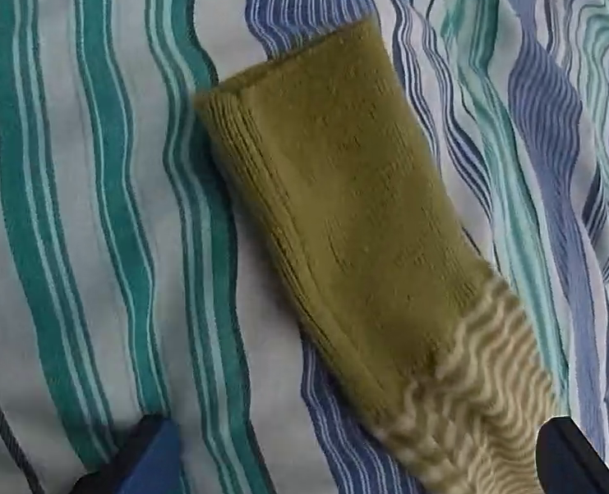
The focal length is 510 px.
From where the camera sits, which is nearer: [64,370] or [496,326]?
[64,370]

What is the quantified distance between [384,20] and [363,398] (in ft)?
0.382

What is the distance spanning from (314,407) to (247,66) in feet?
0.259

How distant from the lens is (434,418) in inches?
4.83

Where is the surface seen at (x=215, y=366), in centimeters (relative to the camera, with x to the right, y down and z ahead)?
(-1.8, 2.3, 9.7)

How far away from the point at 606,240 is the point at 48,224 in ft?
1.047

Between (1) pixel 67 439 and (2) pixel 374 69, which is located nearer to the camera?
(1) pixel 67 439

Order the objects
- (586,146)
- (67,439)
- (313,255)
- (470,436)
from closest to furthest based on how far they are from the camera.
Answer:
(67,439) < (313,255) < (470,436) < (586,146)

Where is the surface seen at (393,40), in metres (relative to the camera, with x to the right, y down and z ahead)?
(0.028, -0.069, 0.157)

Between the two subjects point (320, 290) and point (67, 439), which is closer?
point (67, 439)

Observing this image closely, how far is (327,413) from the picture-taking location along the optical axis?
0.109 meters

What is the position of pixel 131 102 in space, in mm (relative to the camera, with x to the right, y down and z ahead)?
(-36, -30, 99)

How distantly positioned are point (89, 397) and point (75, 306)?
17 mm

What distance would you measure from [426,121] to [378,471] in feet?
0.365

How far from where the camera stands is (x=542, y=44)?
27.0 cm

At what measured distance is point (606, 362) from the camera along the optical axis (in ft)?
0.925

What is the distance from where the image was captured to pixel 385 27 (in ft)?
0.503

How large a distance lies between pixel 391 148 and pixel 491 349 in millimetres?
63

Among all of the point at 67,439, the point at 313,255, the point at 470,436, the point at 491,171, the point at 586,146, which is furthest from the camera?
the point at 586,146

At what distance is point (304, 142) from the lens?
10.8 centimetres

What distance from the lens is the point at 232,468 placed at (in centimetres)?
9.3

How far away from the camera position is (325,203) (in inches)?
4.39

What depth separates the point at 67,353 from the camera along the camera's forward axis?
0.084 m
